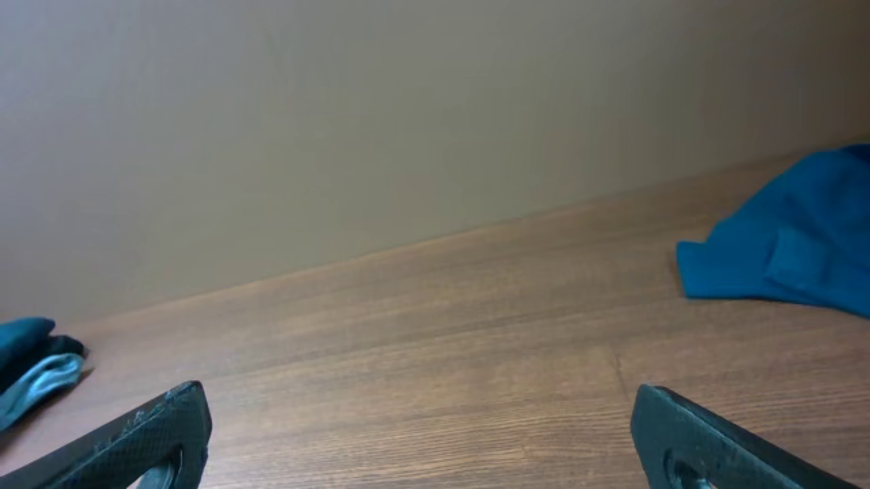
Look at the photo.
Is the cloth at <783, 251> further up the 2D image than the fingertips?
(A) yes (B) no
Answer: A
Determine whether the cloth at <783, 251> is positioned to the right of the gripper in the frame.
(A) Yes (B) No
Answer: A
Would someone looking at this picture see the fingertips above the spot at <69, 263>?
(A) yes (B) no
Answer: B
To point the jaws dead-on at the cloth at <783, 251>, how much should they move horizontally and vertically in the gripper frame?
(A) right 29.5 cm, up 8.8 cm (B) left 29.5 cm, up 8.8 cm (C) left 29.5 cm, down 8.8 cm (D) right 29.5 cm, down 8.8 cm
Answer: D
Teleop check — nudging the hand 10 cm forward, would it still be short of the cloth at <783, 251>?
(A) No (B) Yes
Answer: B
